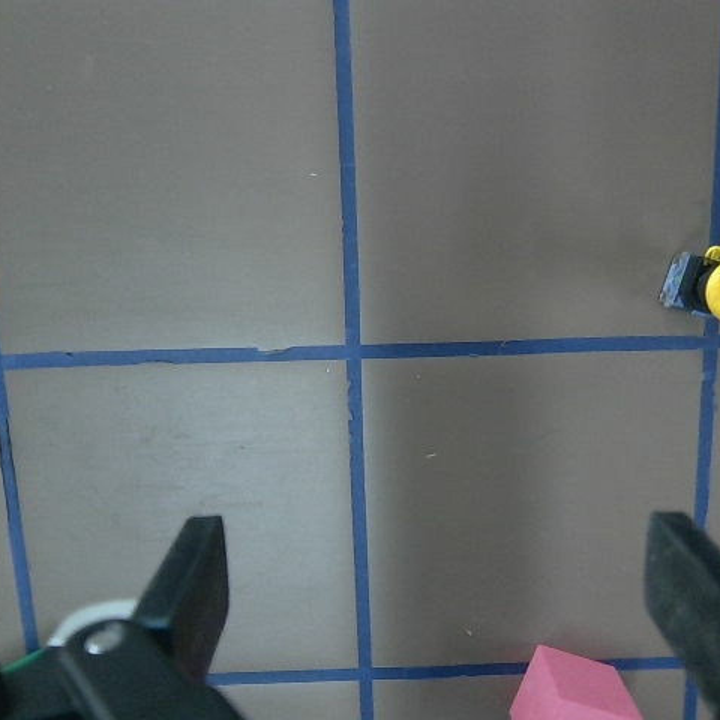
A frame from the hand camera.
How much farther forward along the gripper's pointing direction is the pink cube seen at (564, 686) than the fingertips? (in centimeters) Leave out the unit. 25.8
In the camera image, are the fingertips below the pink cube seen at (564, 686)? no
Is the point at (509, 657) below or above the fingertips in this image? below
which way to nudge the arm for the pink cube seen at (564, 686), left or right right
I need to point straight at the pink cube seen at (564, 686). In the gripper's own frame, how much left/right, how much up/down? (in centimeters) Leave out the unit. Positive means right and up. [9.9, -23.4]
